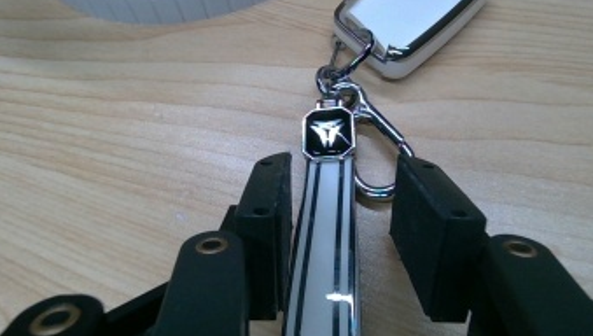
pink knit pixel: Not in view.
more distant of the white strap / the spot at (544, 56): spot at (544, 56)
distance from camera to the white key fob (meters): 0.135
